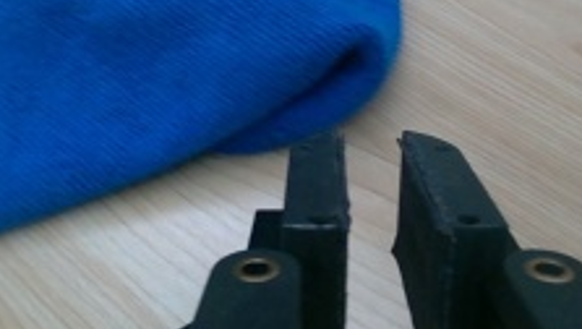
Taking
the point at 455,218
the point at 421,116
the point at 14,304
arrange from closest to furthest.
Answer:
the point at 455,218, the point at 14,304, the point at 421,116

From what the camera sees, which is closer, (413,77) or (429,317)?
(429,317)

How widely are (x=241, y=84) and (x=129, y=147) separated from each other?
0.039 m

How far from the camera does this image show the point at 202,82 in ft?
0.575

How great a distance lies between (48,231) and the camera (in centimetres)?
17.9

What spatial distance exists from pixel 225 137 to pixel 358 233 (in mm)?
52

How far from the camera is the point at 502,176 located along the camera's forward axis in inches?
7.23

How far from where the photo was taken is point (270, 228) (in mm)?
90

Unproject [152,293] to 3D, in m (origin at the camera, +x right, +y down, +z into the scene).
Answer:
(-0.039, 0.037, 0.166)

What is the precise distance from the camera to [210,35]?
0.174 meters

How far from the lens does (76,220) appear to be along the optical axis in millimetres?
181

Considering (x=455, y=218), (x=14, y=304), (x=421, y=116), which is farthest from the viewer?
(x=421, y=116)

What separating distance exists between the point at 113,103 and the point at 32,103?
2.5cm

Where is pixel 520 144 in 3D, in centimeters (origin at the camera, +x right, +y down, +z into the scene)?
(7.9, -0.7, 19.0)

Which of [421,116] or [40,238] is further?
[421,116]

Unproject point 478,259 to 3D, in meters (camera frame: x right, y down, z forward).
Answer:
(0.025, 0.013, 0.075)

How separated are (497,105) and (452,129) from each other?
0.82 inches

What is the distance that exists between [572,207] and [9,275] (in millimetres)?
173

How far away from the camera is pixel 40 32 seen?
0.178 m

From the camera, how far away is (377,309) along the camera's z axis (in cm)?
16.0

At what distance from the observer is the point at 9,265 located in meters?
0.173

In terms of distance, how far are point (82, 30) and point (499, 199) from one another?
0.141 metres

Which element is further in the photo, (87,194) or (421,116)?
(421,116)
